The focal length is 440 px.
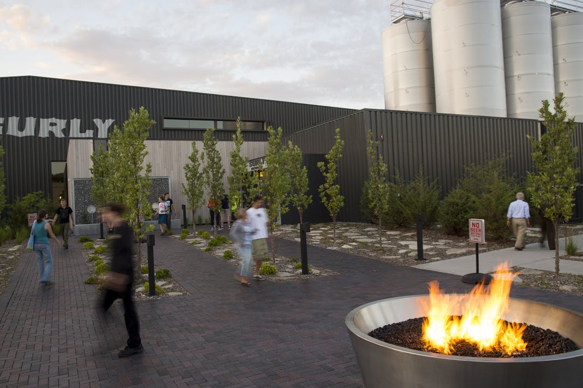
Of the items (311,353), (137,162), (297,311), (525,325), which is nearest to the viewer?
(525,325)

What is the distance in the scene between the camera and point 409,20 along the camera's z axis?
31365 mm

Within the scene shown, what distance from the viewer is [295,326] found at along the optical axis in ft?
20.0

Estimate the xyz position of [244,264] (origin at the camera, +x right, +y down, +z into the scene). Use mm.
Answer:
(-957, 1453, 8983)

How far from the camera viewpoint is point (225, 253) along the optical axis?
12.8 meters

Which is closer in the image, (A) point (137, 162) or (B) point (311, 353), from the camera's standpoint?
(B) point (311, 353)

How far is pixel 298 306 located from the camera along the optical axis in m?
7.21

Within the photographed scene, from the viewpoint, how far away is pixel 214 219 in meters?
18.1

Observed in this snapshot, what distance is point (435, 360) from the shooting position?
117 inches

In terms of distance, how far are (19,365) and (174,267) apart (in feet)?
21.3

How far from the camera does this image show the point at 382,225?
19.3m

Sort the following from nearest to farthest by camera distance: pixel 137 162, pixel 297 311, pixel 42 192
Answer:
pixel 297 311 → pixel 137 162 → pixel 42 192

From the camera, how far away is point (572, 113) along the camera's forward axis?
30239 millimetres

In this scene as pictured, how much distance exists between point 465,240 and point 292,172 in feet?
20.6

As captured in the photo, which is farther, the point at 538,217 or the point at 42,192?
the point at 42,192

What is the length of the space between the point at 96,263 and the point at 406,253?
8.40 meters

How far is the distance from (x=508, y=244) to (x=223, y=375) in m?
11.5

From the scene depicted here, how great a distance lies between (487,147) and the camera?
24.0 m

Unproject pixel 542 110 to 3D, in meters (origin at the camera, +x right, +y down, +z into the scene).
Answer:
(5.00, -1.66, 8.90)

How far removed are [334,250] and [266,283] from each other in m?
4.66

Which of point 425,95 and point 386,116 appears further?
point 425,95

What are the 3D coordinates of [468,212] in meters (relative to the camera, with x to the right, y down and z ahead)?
(5.92, 0.62, 14.88)

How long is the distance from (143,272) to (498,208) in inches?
418
